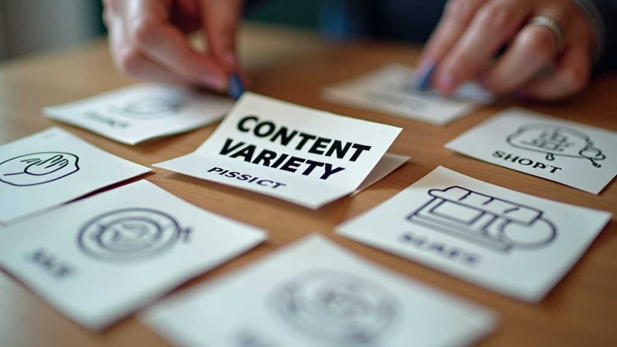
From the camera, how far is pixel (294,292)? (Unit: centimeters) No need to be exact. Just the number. 24
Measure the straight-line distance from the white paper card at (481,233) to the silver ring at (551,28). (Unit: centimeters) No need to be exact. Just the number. 18
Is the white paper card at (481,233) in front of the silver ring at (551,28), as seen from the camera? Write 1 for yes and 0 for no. 1
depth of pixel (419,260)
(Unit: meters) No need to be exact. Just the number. 0.27
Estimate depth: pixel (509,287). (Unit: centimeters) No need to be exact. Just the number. 25
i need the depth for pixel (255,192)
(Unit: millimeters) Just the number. 307
